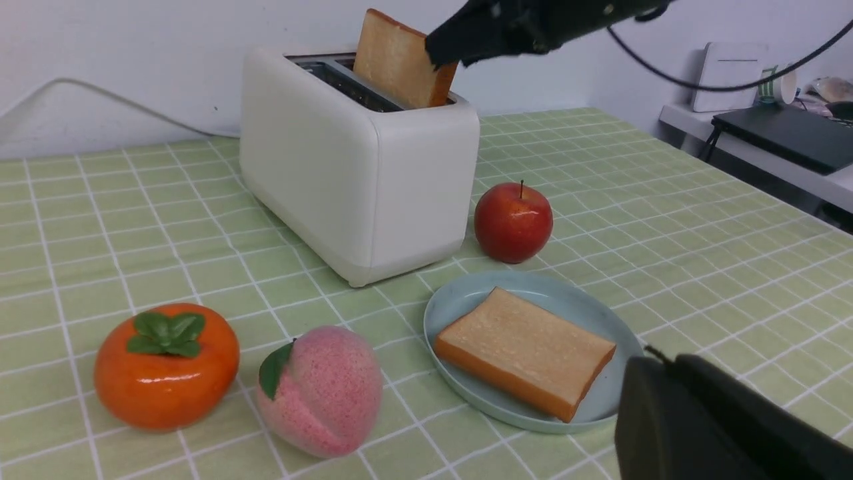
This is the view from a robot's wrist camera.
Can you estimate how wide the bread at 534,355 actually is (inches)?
4.2 inches
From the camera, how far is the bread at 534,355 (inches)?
17.7 inches
